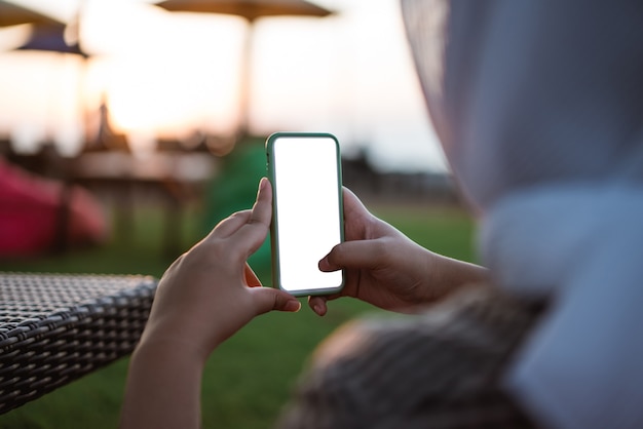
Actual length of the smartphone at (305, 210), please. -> It's about 14.7 cm long.
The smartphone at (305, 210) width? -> Roughly 6.4 cm.
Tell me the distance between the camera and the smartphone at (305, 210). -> It's 89.8 cm away.
